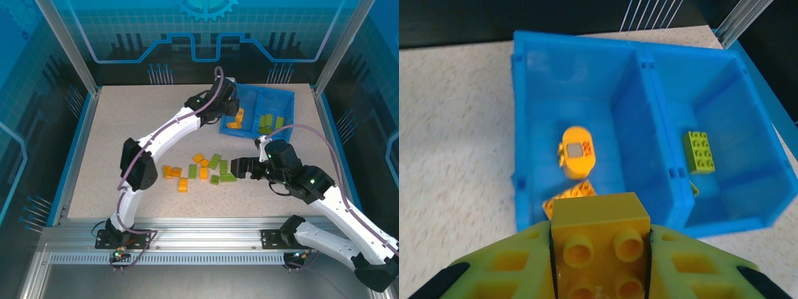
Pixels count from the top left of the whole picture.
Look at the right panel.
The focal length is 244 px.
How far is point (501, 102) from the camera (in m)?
0.35
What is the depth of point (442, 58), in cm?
35.2
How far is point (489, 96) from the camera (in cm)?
34.7
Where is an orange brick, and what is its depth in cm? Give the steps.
Pixel: (597, 221)
Endpoints: (552, 245), (649, 245)
Apparent size = 649 - 552 = 97 px
True size ≈ 2.9 cm
Depth = focal length * true size / apparent size = 244 * 2.9 / 97 = 7.3 cm
